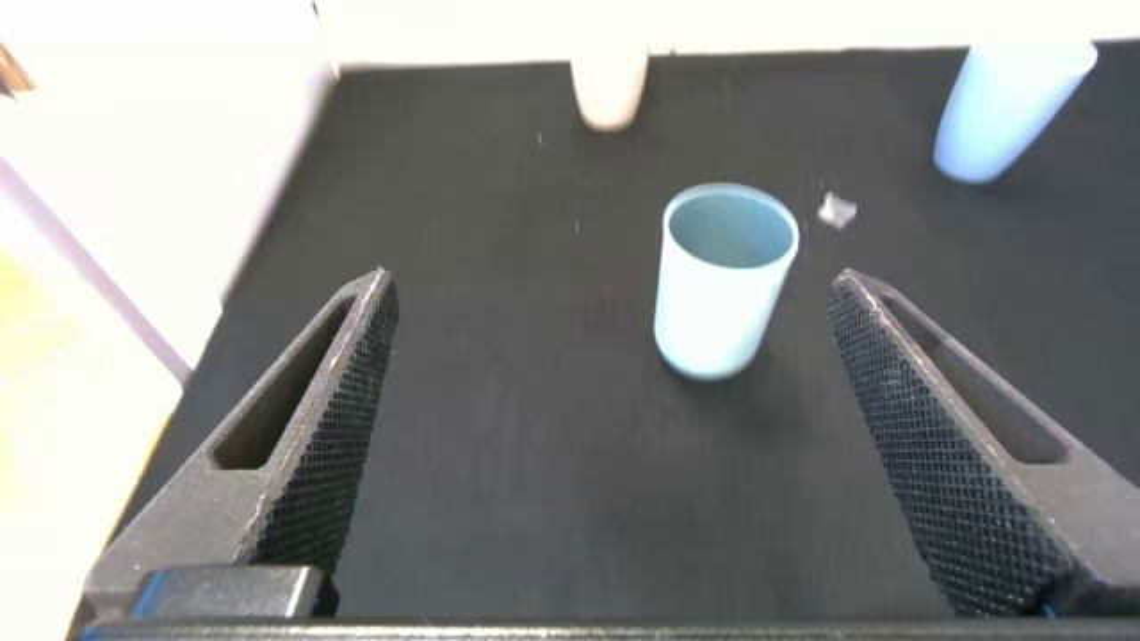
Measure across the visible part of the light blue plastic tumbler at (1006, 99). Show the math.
Real size ≈ 9.4 cm
Opposite edges: (963, 65), (1043, 128)
Size in pixels = √((1043 − 963)² + (128 − 65)²) = 102 px
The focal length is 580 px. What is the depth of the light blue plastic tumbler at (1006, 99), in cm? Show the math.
Distance from the camera = focal length × real size ÷ size in pixels = 580 × 9.4 ÷ 102 = 53.5 cm
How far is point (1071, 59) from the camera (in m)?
0.50
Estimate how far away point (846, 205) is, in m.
0.58
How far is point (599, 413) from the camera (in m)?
0.42
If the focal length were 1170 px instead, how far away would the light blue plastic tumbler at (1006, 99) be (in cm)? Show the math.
Distance from the camera = focal length × real size ÷ size in pixels = 1170 × 9.4 ÷ 102 = 107.8 cm
